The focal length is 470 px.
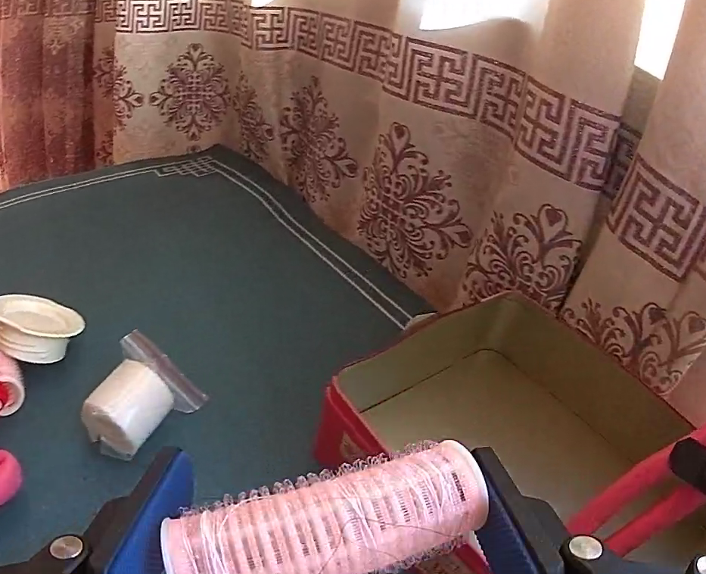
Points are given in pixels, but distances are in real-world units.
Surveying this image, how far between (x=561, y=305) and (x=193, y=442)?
10.13 inches

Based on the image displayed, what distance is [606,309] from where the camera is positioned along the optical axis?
0.875ft

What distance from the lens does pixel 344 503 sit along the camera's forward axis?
0.089m

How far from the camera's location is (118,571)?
0.062m

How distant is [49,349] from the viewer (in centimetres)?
23.8

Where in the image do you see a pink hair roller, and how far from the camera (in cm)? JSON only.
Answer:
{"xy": [320, 525], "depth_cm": 8.5}

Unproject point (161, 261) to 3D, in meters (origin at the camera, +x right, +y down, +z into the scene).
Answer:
(-0.165, -0.024, 0.378)

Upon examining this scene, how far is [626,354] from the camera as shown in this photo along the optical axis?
0.263 m

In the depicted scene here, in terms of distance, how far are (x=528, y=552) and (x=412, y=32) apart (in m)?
0.327

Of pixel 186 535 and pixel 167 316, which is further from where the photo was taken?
pixel 167 316

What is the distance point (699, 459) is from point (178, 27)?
26.86 inches

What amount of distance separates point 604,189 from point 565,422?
6.43 inches

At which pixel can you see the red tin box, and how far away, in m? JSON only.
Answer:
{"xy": [517, 397], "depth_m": 0.314}

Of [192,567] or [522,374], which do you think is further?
[522,374]

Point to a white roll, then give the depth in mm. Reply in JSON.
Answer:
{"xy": [127, 412], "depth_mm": 207}

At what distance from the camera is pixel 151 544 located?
0.255 ft

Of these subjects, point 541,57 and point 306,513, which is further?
point 541,57

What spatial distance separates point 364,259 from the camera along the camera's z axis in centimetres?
43.6

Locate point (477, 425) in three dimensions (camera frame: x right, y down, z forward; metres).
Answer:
(0.082, 0.089, 0.287)

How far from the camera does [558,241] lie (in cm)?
27.8

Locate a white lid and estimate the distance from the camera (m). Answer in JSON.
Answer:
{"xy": [36, 325], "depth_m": 0.241}
